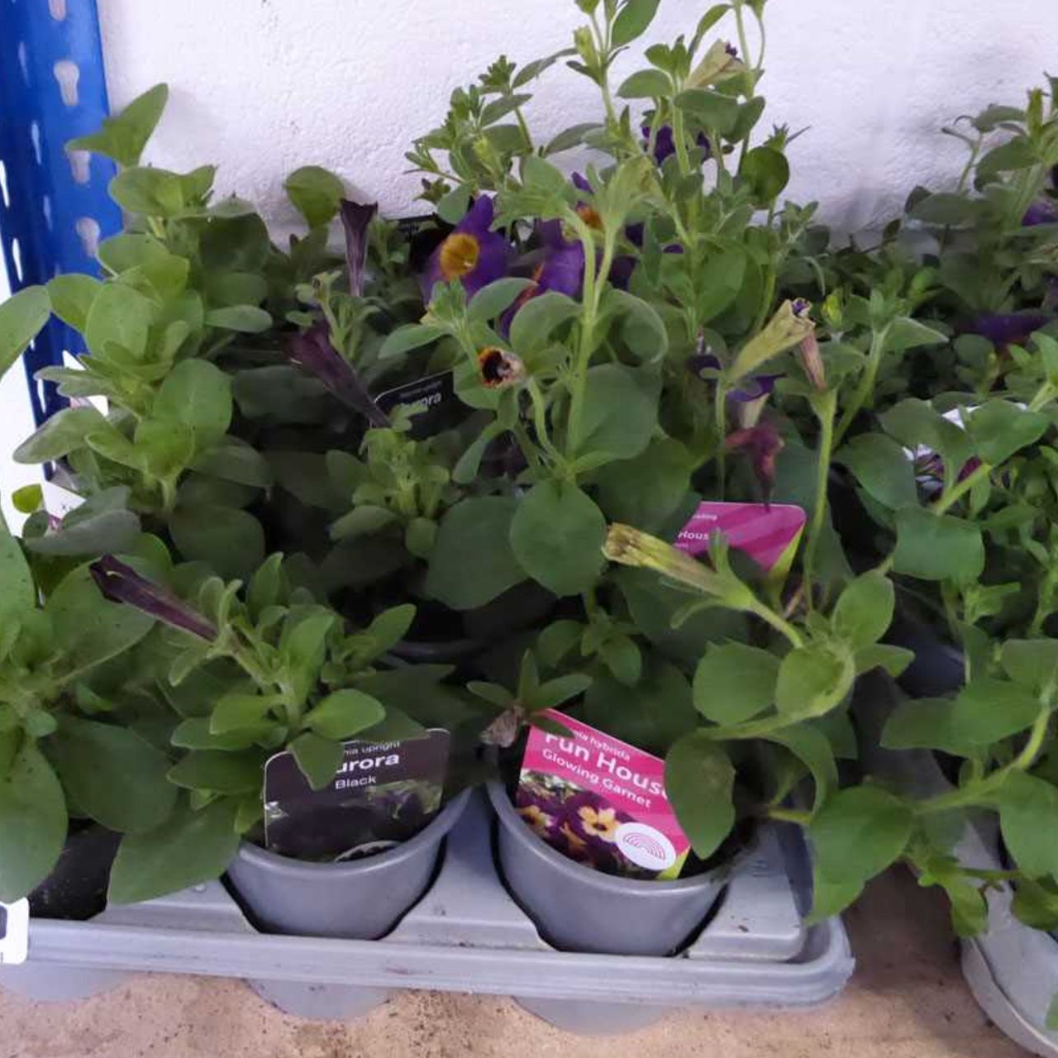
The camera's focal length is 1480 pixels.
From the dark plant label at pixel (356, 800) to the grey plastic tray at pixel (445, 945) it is 9cm.
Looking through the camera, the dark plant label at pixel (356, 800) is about 52cm away.
